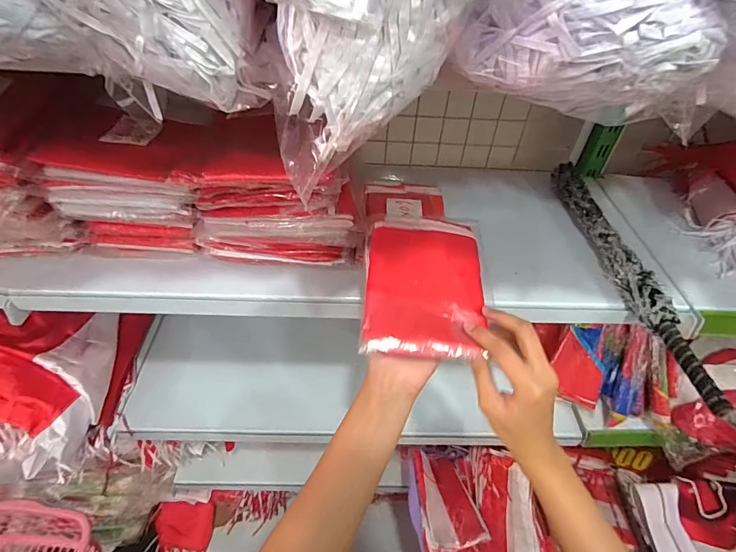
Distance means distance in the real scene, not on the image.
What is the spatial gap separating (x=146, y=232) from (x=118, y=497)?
3.143ft

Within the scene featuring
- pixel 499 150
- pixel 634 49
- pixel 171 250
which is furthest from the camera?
pixel 499 150

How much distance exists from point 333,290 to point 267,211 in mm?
132

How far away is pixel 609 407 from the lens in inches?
30.42

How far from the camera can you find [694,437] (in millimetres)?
727

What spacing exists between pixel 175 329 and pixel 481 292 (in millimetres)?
696

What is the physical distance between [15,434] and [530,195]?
95.8 centimetres

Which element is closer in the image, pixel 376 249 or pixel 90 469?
pixel 376 249

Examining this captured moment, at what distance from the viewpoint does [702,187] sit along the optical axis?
0.699 meters

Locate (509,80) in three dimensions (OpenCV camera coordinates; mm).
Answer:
(83, -115, 237)

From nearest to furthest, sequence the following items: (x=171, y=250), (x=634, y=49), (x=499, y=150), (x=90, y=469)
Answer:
(x=634, y=49) → (x=171, y=250) → (x=499, y=150) → (x=90, y=469)

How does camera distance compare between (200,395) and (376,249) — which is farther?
(200,395)

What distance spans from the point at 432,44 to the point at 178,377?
82.0 centimetres

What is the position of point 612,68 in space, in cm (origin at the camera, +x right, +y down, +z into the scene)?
(13.0, -11.1, 21.4)

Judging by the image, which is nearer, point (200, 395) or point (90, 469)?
point (200, 395)

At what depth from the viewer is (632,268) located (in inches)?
21.11

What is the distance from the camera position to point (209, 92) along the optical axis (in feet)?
0.790

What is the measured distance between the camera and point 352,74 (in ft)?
0.712

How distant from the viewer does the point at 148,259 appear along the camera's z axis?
1.801 ft

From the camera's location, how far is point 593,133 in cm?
73.1

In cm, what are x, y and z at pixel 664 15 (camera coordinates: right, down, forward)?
(14.5, -12.8, 19.7)

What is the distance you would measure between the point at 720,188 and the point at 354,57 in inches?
30.00

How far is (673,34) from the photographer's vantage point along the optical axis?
20.4 centimetres
